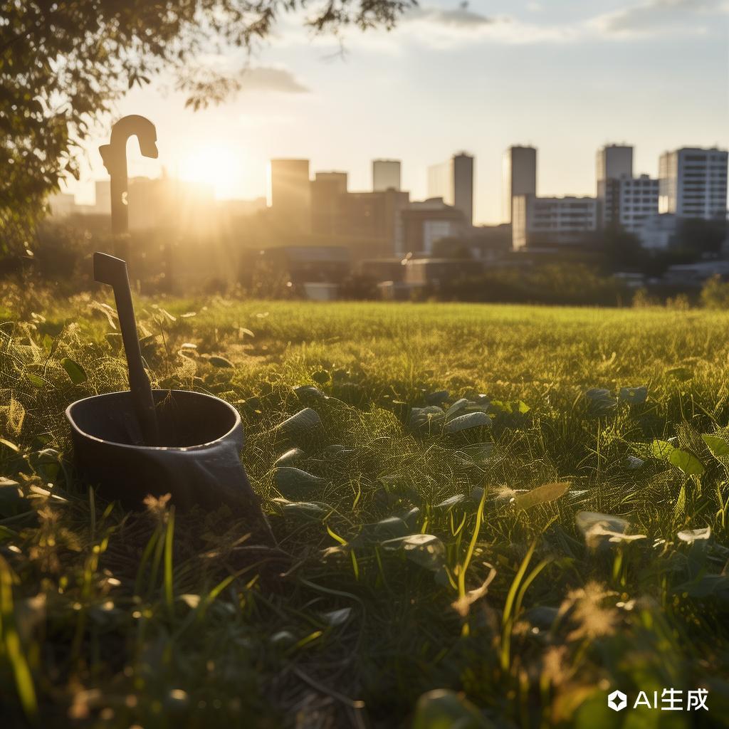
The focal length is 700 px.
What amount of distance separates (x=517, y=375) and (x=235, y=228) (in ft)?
193

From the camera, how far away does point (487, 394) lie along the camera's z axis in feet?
11.7

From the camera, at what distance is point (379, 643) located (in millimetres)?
1427

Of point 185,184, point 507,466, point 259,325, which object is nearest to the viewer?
point 507,466

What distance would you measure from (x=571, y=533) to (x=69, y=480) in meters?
1.44

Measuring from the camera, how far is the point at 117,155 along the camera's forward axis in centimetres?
511

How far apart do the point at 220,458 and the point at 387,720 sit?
0.83 m

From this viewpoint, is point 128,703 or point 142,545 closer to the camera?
point 128,703

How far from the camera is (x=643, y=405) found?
11.1 feet

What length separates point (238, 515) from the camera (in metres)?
1.83

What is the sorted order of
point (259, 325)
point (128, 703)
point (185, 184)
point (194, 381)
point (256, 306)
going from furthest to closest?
1. point (185, 184)
2. point (256, 306)
3. point (259, 325)
4. point (194, 381)
5. point (128, 703)

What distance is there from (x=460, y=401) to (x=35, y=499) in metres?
1.74

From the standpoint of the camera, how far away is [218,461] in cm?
181

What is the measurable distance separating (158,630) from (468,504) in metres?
1.09

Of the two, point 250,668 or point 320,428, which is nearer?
point 250,668

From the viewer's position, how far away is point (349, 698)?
1.26 meters

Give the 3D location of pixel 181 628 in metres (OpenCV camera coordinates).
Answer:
(-0.31, 0.46, 1.20)

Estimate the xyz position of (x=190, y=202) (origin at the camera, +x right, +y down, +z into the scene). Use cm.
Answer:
(-1366, -1271, 5475)

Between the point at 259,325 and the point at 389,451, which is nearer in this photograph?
the point at 389,451

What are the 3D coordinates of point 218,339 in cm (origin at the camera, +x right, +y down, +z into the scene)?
(-122, -21, 585)

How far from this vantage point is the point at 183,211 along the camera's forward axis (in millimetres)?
50406

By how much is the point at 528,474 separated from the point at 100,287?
698 centimetres

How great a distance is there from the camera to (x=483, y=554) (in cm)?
177
